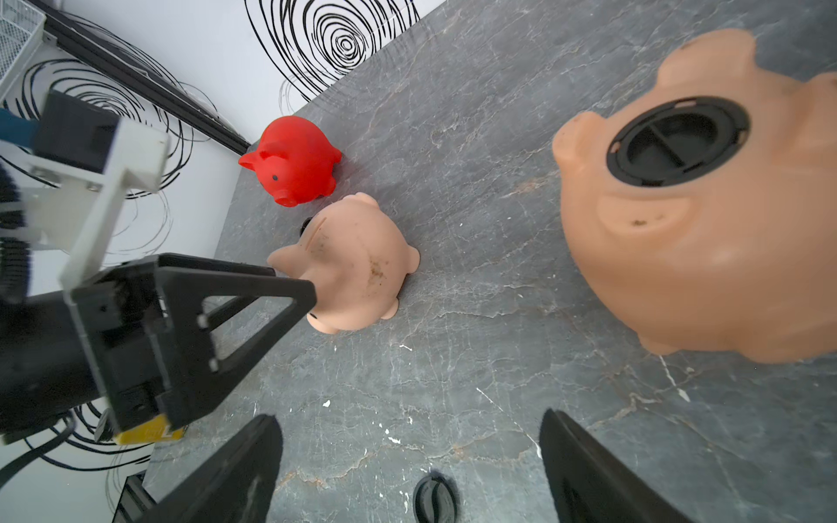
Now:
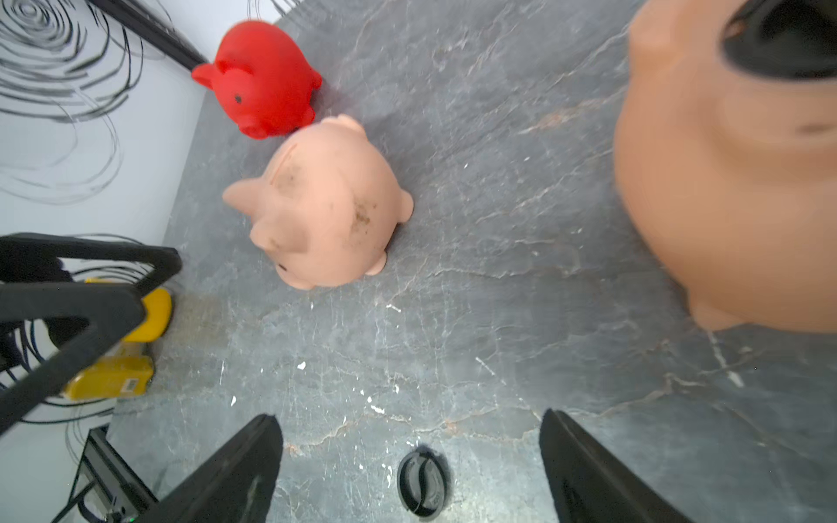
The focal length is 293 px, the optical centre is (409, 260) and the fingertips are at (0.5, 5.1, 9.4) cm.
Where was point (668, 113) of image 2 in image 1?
[579, 201]
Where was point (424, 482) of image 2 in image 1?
[436, 505]
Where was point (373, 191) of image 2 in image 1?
[386, 251]
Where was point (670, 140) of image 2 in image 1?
[582, 220]
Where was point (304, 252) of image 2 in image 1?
[331, 303]
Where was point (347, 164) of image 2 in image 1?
[364, 231]
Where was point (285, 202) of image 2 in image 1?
[316, 263]
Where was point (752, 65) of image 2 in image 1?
[620, 175]
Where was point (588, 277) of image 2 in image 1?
[563, 314]
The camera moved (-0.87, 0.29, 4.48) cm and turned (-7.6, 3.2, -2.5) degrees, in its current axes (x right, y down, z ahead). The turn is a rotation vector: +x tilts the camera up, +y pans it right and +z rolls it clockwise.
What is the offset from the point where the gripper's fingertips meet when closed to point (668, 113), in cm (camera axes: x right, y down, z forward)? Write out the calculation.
In image 1: (579, 201)
Lens distortion: small
With the camera's turn undone = (579, 201) rotated by (7.6, -3.2, 2.5) degrees = (566, 169)
Shift in x = 566 - 668 = -102 px
Pixels from centre = 566 - 409 = 157 px
Depth = (focal length · move right - pixels from centre · move ahead) / shift = (293 · (-0.87) - 157 · 4.48) / (-102) = (-254.91 - 703.36) / (-102) = -958.27 / (-102) = 9.4 cm
Right of the camera ≈ 8.3 cm
Down from the camera ≈ -4.4 cm
Offset = (right, down, depth) - fingertips = (8.3, -4.4, 9.4) - (0.5, 5.1, 9.4) = (7.8, -9.5, 0.0) cm
Between the fingers? no
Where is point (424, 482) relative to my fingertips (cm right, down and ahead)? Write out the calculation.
In image 1: (436, 505)
Lens distortion: small
With the camera's turn undone = (436, 505) rotated by (7.6, -3.2, 2.5) degrees = (409, 445)
Shift in y = 445 - 482 = -37 px
Pixels from centre = 445 - 260 = 185 px
Depth = (focal length · move down - pixels from centre · move ahead) / shift = (293 · 0.29 - 185 · 4.48) / (-37) = (84.97 - 828.8) / (-37) = -743.83 / (-37) = 20.1 cm
Right of the camera ≈ 1.0 cm
Down from the camera ≈ 14.2 cm
Offset = (right, down, depth) - fingertips = (1.0, 14.2, 20.1) - (0.5, 5.1, 9.4) = (0.5, 9.1, 10.7) cm
Between the fingers? no
